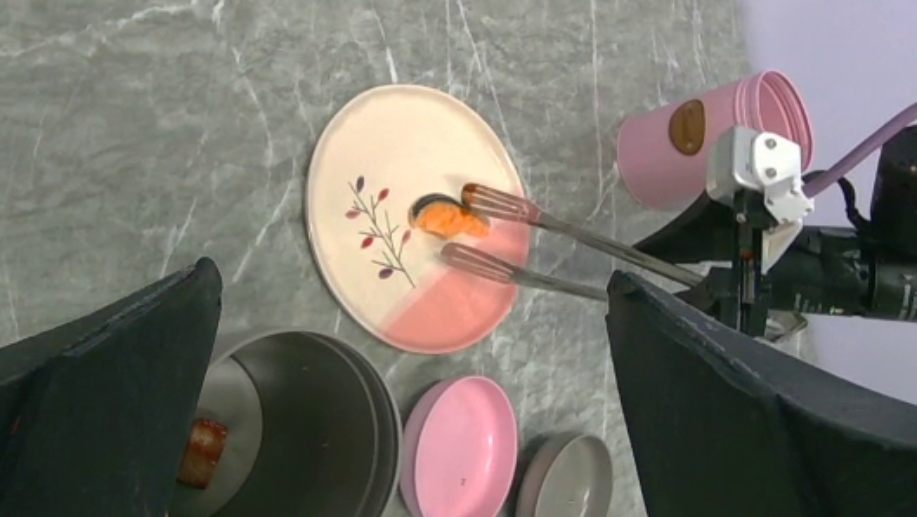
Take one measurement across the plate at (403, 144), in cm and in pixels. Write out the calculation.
Physical size ≈ 20.7 cm
Edges: (403, 348), (421, 87)
Size in the image = √((421 − 403)² + (348 − 87)²) = 262 px
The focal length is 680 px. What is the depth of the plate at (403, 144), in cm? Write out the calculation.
Distance from the camera = focal length × physical size / size in the image = 680 × 20.7 / 262 = 53.7 cm
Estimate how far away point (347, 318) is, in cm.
47.7
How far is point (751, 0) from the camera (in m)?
1.007
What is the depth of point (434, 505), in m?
0.481
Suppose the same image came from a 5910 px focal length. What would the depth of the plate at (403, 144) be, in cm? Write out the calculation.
Distance from the camera = focal length × physical size / size in the image = 5910 × 20.7 / 262 = 466.9 cm
